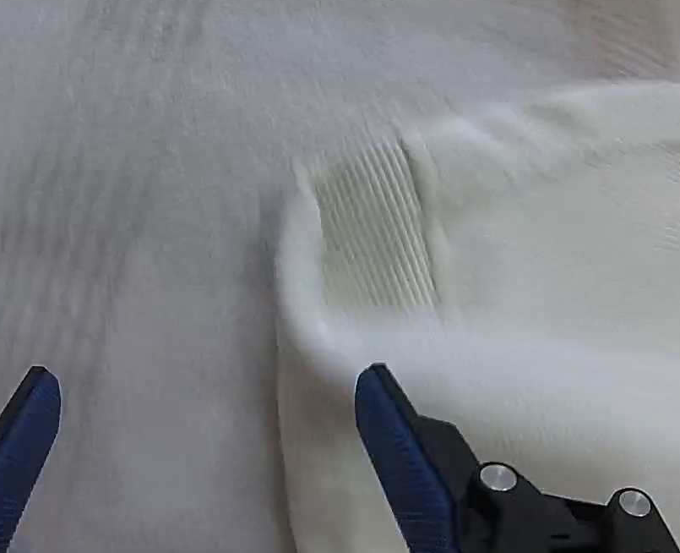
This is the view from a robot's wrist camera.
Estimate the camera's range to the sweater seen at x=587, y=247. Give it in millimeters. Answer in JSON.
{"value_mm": 167}

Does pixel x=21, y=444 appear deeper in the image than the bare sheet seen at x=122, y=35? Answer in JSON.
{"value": false}

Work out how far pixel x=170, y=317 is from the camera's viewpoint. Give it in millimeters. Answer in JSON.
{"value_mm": 150}

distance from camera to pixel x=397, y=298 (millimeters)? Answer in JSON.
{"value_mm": 156}

